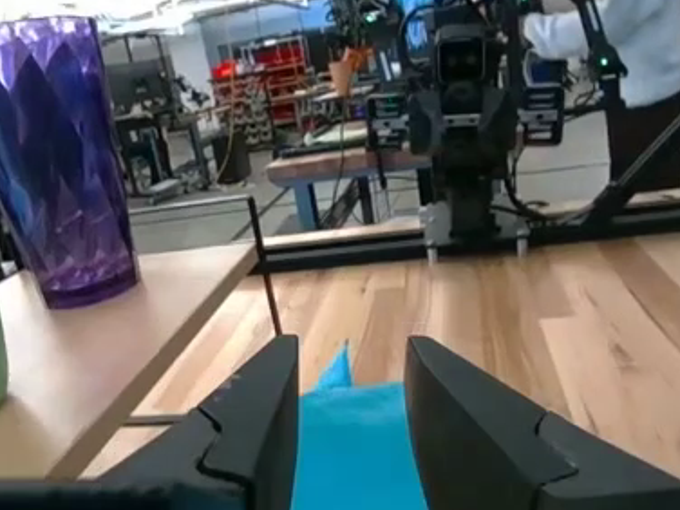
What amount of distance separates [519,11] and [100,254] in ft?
1.677

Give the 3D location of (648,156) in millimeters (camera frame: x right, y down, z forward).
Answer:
(348, -112, 682)

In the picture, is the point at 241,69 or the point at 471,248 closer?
the point at 471,248

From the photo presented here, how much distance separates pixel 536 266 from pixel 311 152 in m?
1.352

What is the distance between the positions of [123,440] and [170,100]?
5163 mm

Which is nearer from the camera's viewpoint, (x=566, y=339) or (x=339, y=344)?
(x=566, y=339)

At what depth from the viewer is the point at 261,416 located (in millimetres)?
72

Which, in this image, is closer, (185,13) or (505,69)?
(505,69)

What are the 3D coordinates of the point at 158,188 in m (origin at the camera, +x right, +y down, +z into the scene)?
(-1.676, -0.606, 5.312)

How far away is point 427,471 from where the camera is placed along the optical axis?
9.1 centimetres

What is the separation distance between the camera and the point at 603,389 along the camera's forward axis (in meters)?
0.432

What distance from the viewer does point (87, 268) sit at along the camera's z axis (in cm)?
34.0

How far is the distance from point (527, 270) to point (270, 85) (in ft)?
15.830

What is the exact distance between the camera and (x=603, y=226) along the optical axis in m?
0.721

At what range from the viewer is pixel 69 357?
0.272 metres

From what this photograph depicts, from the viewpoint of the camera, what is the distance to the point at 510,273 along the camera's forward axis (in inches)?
26.24

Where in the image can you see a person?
(630, 24)

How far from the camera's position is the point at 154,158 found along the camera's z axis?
528.7 cm
